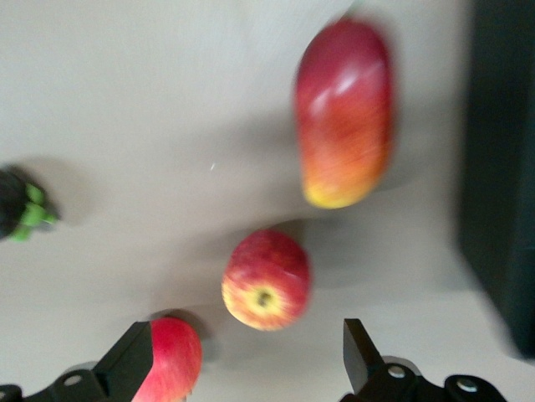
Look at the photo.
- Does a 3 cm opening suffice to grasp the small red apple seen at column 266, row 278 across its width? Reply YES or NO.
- NO
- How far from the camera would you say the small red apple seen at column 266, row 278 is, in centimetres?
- approx. 22.2 cm
